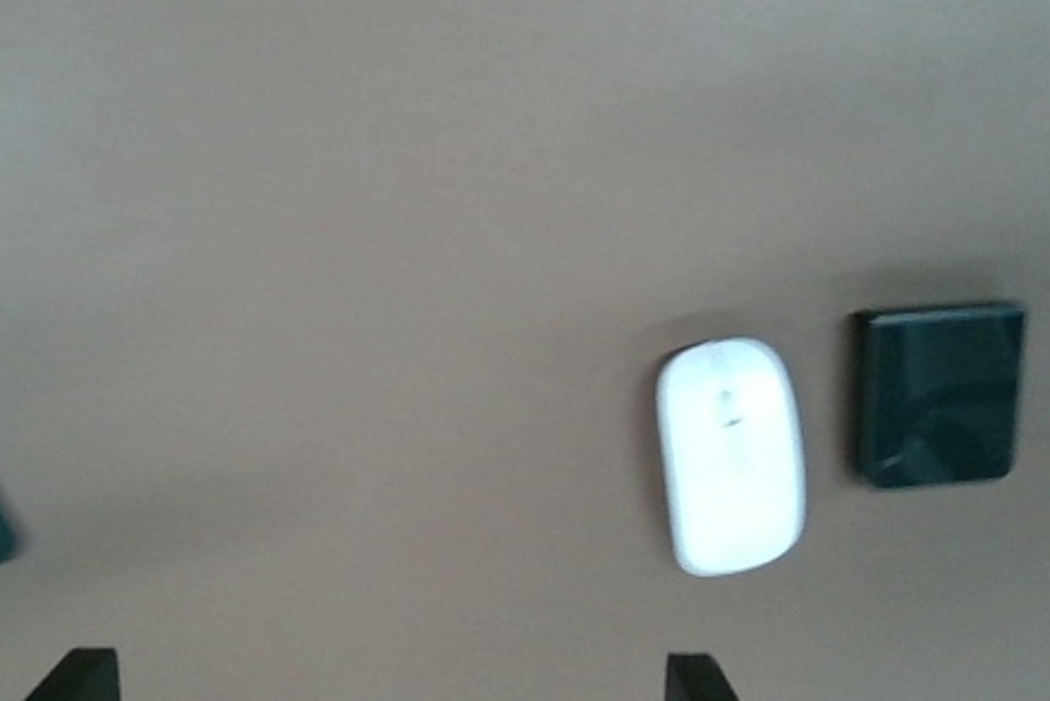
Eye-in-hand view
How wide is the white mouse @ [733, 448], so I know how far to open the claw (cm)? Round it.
6 centimeters.
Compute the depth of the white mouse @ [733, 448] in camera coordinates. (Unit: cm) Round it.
41 centimeters.
